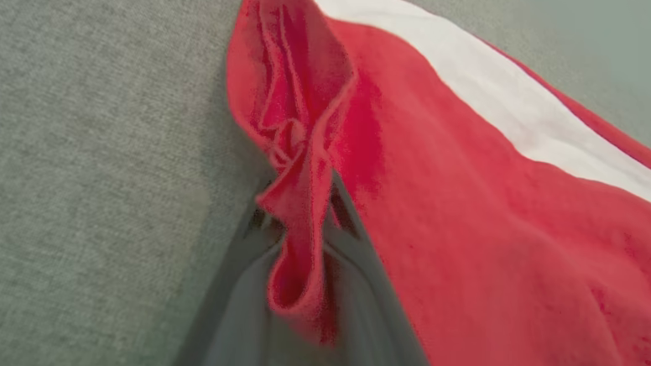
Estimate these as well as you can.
Of the spot at pixel (186,261) and the spot at pixel (287,17), the camera is farther from the spot at pixel (287,17).
The distance between the camera and the spot at pixel (456,117) comes out to 17.4 cm.
The spot at pixel (215,162) has a depth from the camera of 11.8 cm.
From the viewpoint of this photo, the spot at pixel (78,58) is 10.7 cm away.
The image puts the spot at pixel (439,104) at a depth of 16.9 cm.
Along the camera's viewing axis, the spot at pixel (122,3) is 12.1 cm out.
A string stretched from the spot at pixel (122,3) to the spot at pixel (215,162) would measure 6.0 cm.
